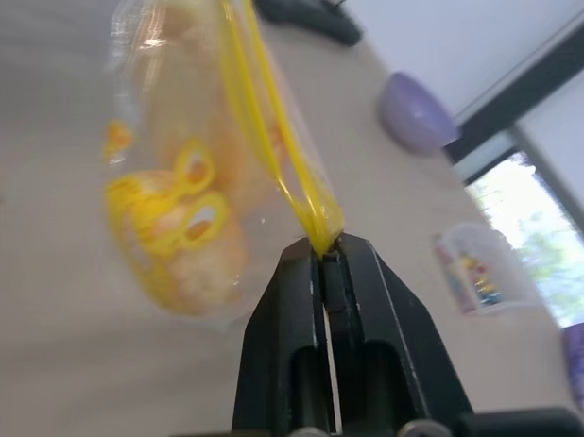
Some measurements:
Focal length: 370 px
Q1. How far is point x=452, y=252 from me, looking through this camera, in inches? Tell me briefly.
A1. The distance between the lens and point x=452, y=252 is 16.1 in.

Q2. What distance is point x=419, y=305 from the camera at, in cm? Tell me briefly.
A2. Point x=419, y=305 has a depth from the camera of 6.9 cm.

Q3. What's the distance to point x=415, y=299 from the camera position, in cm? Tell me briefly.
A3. The distance between the lens and point x=415, y=299 is 7.0 cm.

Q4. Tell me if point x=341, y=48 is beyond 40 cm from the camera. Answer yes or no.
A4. yes

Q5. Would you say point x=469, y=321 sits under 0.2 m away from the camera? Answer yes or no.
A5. no

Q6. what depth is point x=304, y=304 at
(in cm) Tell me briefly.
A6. From the lens, point x=304, y=304 is about 6.9 cm away.

